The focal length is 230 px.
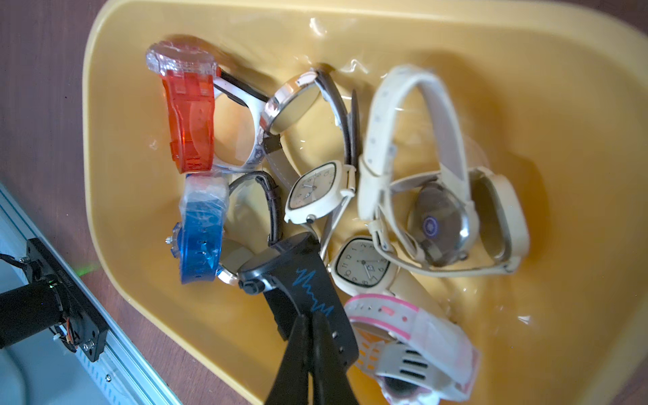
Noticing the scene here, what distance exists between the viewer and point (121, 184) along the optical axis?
0.157 metres

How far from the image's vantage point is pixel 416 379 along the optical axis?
3.70 inches

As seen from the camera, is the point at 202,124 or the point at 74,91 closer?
the point at 202,124

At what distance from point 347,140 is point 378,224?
0.042 meters

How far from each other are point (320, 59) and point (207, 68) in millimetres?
64

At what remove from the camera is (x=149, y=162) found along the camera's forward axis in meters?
0.167

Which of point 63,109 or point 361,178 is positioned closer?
point 361,178

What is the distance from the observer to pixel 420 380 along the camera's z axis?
93 millimetres

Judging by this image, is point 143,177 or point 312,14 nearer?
point 312,14

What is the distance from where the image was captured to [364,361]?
11.1cm

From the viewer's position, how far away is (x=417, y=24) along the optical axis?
0.068 meters

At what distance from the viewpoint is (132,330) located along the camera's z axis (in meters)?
0.279

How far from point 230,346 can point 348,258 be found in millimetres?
83

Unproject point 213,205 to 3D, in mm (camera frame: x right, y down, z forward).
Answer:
(-57, 3, 129)

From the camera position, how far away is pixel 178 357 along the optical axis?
250mm

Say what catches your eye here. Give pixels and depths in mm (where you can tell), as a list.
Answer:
- black watch [291,266]: 108 mm
- storage box [561,104]

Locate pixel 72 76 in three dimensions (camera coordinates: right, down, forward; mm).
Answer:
(-259, -124, 242)

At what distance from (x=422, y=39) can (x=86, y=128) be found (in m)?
0.182
